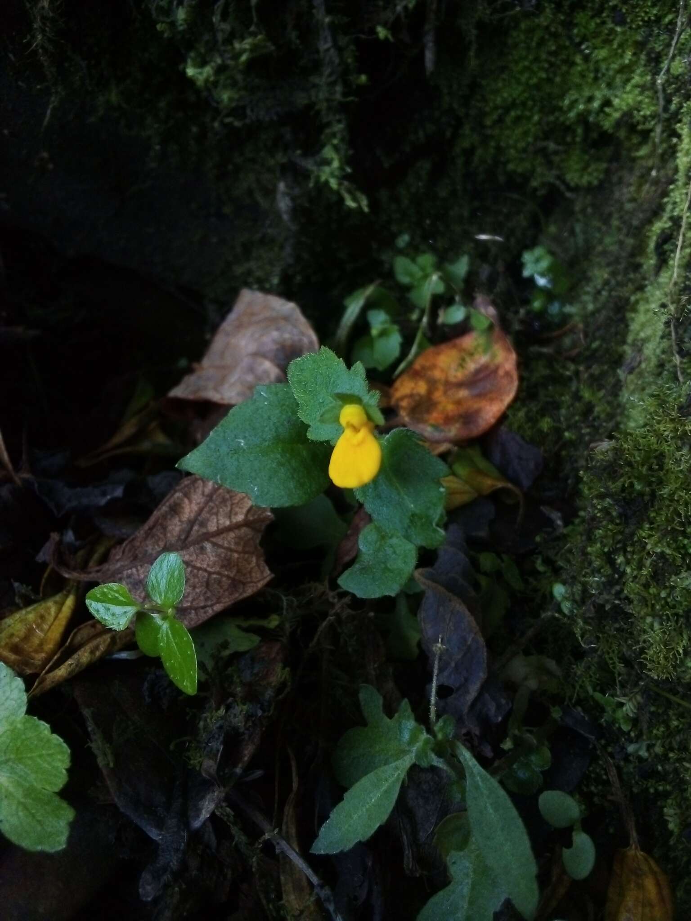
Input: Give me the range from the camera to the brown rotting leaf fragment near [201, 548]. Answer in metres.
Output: about 0.34 m
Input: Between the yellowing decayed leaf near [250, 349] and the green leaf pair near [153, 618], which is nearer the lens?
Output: the green leaf pair
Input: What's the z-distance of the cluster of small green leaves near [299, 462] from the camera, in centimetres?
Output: about 32 cm
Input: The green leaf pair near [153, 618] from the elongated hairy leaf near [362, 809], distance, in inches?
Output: about 3 in
